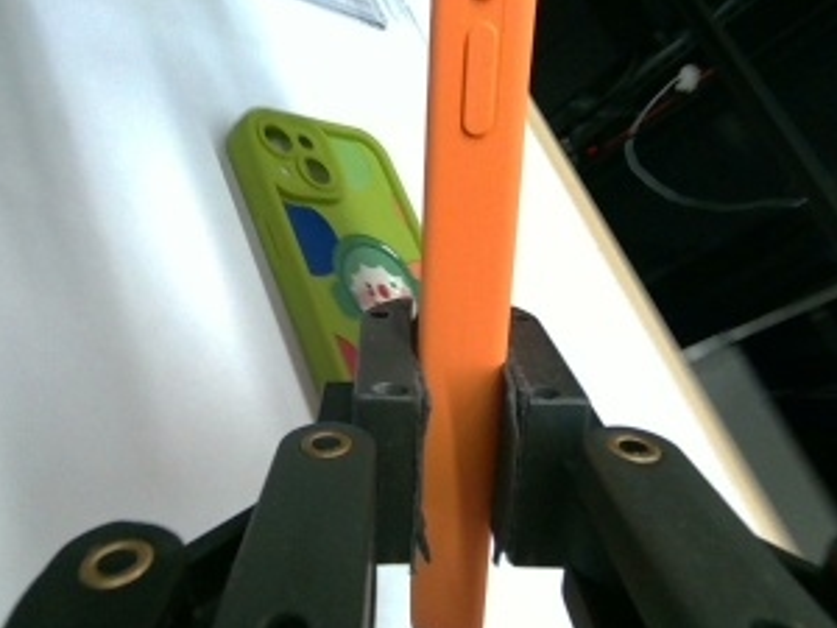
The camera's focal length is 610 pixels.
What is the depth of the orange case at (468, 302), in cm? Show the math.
True size ≈ 1.0 cm
Opposite edges: (420, 299), (509, 306)
Apparent size = √((509 - 420)² + (306 - 299)²) = 89 px
Depth = focal length × true size / apparent size = 610 × 1.0 / 89 = 6.9 cm
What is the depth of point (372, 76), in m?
0.318
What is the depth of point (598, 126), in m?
1.548
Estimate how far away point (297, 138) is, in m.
0.230
